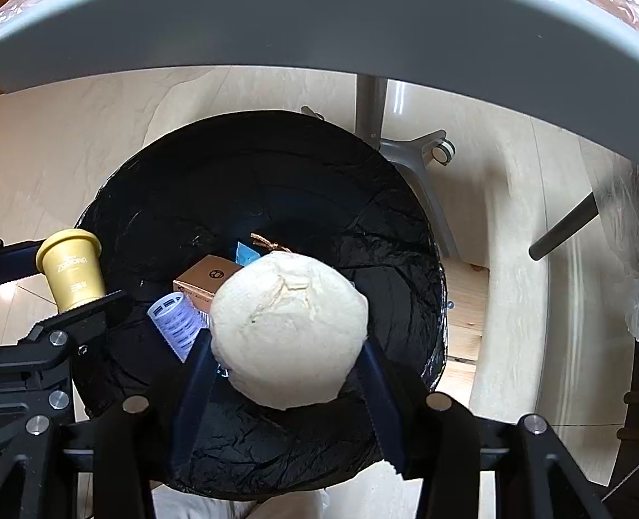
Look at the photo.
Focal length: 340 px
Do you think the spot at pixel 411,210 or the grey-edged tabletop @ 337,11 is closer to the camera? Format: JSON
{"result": "grey-edged tabletop @ 337,11"}
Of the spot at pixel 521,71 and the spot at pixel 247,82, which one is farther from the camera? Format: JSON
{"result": "spot at pixel 247,82"}
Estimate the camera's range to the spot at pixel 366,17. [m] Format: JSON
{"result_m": 0.065}
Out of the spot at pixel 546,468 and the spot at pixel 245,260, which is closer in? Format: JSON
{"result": "spot at pixel 546,468"}
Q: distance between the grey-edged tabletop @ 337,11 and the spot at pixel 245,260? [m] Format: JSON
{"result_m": 0.289}
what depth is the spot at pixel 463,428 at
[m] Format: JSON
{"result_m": 0.066}
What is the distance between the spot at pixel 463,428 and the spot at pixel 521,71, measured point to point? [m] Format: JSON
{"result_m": 0.086}
